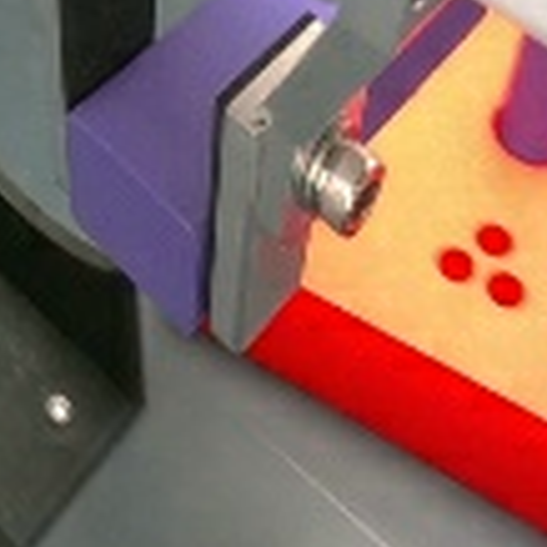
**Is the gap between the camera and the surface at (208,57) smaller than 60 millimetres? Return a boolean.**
false

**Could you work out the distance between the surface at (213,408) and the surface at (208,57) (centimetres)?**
Roughly 21.5 centimetres.

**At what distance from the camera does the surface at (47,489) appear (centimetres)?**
Close to 31.3 centimetres.

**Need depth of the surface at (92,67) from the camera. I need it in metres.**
The camera is 0.138 metres from the surface at (92,67).

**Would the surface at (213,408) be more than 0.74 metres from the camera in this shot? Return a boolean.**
false

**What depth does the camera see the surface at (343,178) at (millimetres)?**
Roughly 110 millimetres from the viewpoint.

